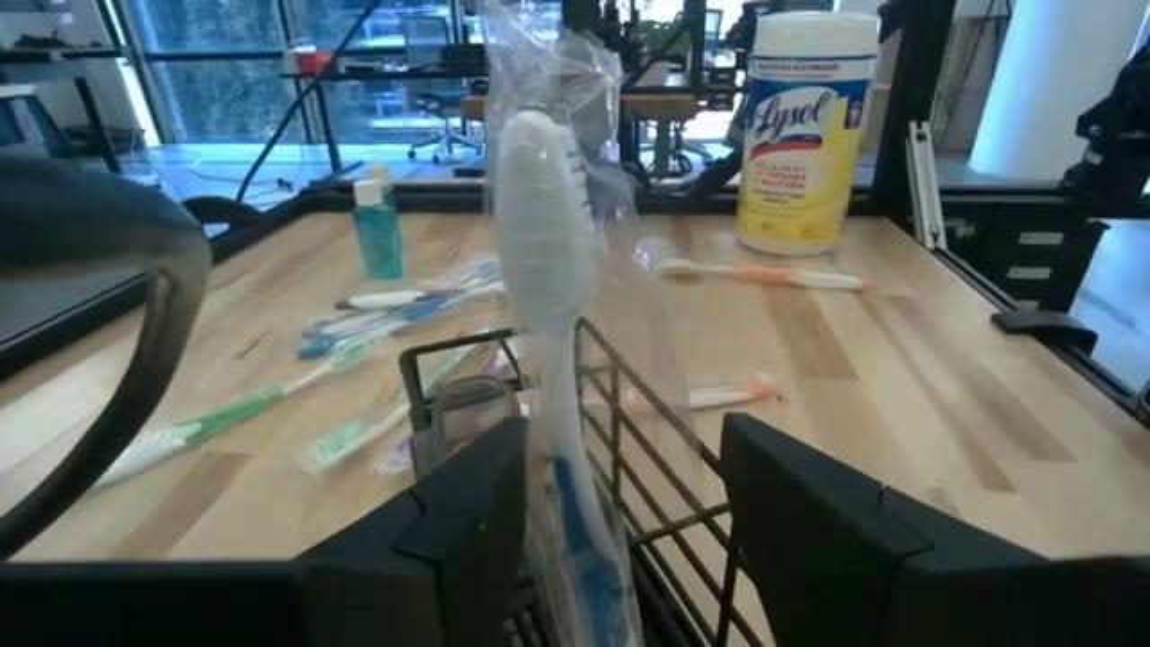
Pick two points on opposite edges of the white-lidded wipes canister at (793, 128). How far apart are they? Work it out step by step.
True span ≈ 9.9 cm
Edge pixels: (748, 120), (857, 140)
Apparent span = sqrt((857 - 748)^2 + (140 - 120)^2) = 111 px
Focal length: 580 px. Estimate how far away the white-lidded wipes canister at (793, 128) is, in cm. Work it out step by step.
Depth = focal length * true span / apparent span = 580 * 9.9 / 111 = 51.7 cm
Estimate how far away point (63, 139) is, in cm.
366.7
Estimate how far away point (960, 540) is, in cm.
6.1
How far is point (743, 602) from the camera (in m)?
0.232
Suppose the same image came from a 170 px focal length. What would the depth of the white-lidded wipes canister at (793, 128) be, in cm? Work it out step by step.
Depth = focal length * true span / apparent span = 170 * 9.9 / 111 = 15.2 cm
